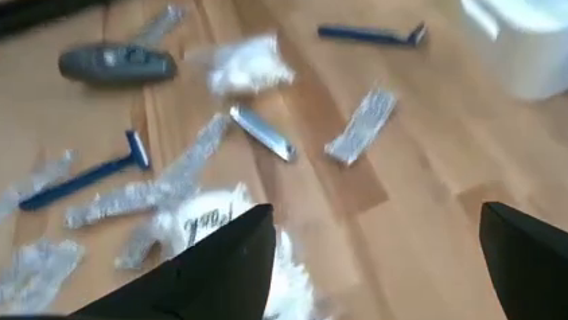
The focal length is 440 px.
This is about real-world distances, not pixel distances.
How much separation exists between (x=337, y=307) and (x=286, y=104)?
0.199m

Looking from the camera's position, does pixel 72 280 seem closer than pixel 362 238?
No

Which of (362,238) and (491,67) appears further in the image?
(491,67)

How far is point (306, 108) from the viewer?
0.403 metres

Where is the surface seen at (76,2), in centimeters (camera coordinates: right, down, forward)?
(-27.7, -21.4, 61.9)

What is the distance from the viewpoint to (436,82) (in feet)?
1.251

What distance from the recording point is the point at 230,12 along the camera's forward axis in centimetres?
53.3

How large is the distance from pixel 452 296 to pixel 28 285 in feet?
1.028

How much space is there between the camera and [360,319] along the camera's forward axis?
0.913 ft

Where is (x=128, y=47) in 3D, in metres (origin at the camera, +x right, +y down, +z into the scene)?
(-0.163, -0.120, 0.486)

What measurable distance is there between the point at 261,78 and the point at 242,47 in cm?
4.2

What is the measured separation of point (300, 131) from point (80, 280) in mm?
207

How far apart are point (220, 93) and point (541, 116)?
11.32 inches

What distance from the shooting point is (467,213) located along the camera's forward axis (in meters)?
0.299

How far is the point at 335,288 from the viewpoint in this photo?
29.5 centimetres

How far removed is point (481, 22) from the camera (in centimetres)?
34.0

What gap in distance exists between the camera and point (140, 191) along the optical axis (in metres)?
0.388

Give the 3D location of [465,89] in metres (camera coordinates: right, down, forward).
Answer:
(0.161, -0.063, 0.367)

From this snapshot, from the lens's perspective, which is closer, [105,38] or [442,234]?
[442,234]

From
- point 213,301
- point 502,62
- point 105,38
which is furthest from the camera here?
point 105,38

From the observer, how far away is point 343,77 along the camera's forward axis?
41.6cm

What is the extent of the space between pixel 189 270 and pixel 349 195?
270 millimetres

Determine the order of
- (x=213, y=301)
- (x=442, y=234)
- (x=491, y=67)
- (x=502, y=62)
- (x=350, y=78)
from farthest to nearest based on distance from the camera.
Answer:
(x=350, y=78) → (x=491, y=67) → (x=502, y=62) → (x=442, y=234) → (x=213, y=301)
